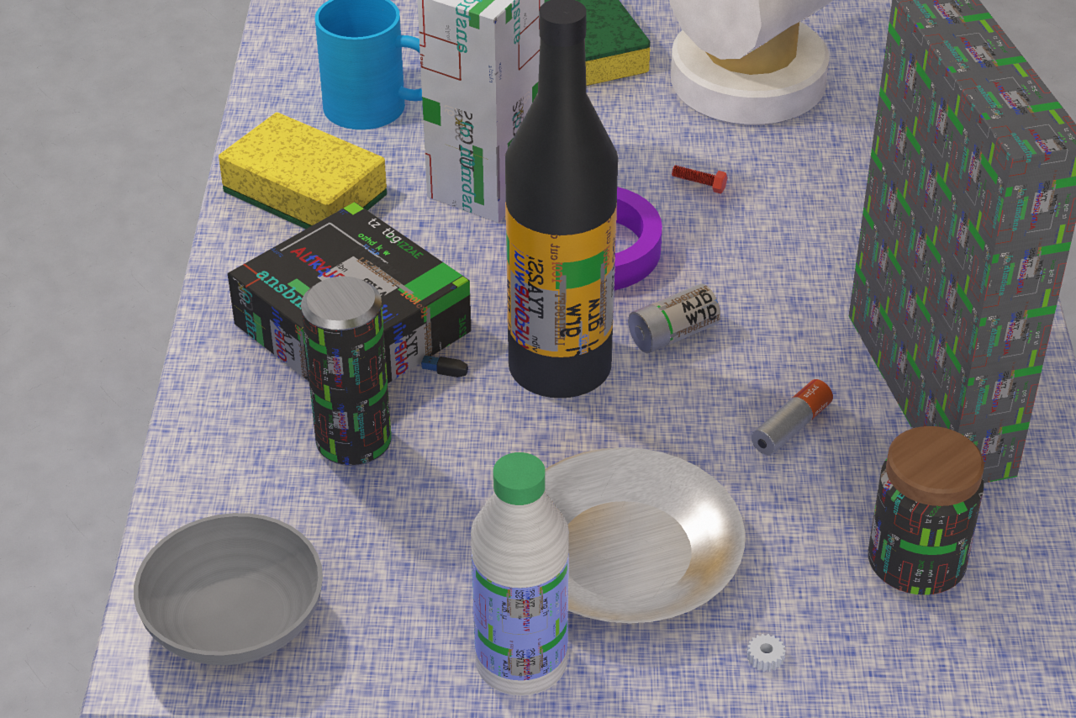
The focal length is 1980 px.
Query: If you measured straight from the bottle located at x=561, y=222 to the box located at x=369, y=255 with a ruler, what would you get? No need to be exact.
Result: About 0.2 m.
Query: What depth does the camera see the gear located at x=767, y=646 at? No need to be exact.
Result: I'd estimate 1.2 m.
Query: What's the depth of the bowl located at x=229, y=588 in this frame? No need to be exact.
Result: Looks like 1.3 m.
Query: What's the z-distance of the bottle located at x=561, y=222 from the camera? No need to be exact.
Result: I'd estimate 1.3 m.
Query: Tell me the distance between the camera and the box located at x=369, y=255. No need to be exact.
Result: It's roughly 1.5 m from the lens.
Query: Distance of the spot at x=875, y=556 from the lens? No need to be exact.
Result: About 1.3 m from the camera.
Query: What depth does the camera see the spot at x=926, y=327 at? No need to be exact.
Result: Its depth is about 1.3 m.
Query: Looking at this photo, what's the depth of the spot at x=245, y=531? No need to be exact.
Result: I'd say 1.3 m.
